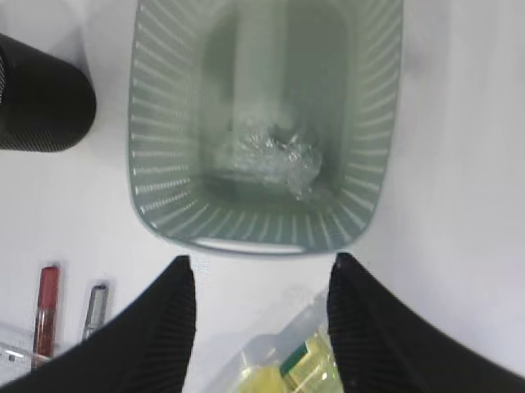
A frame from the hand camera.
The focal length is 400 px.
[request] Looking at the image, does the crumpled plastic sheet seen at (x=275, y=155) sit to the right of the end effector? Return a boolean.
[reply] True
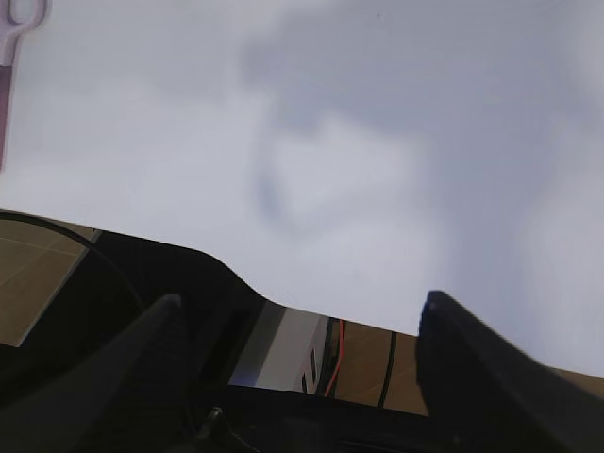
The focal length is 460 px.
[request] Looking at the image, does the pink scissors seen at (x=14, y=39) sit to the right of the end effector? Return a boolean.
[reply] False
